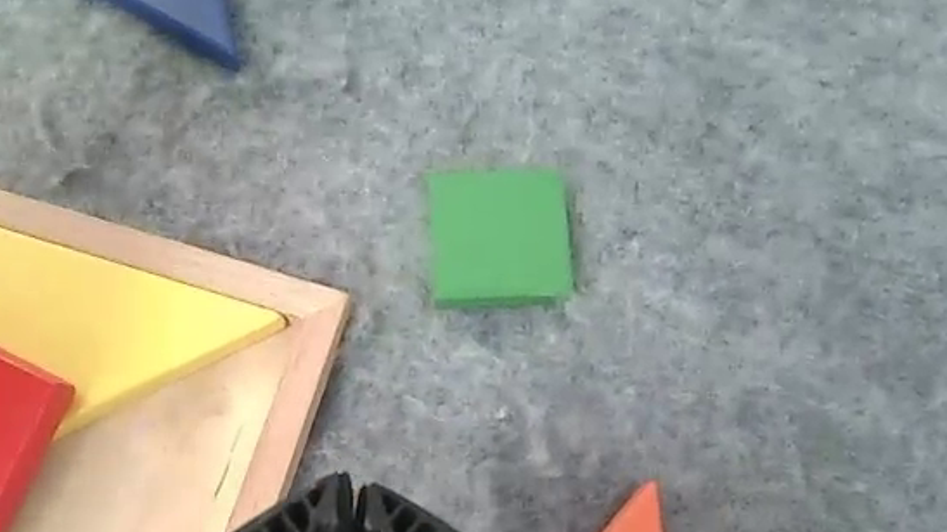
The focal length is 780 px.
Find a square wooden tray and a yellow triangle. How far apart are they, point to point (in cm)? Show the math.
Square wooden tray: pixel (137, 491), depth ≈ 19.4 cm
Yellow triangle: pixel (109, 326), depth ≈ 19.8 cm
Offset across the image ≈ 4.2 cm
Depth offset = 19.8 − 19.4 = 0.4 cm
Distance = √(offset across the image² + depth offset²) = √(4.2² + 0.4²) = 4.2 cm
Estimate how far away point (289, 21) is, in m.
0.232
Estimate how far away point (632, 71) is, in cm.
22.7
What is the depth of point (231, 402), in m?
0.200
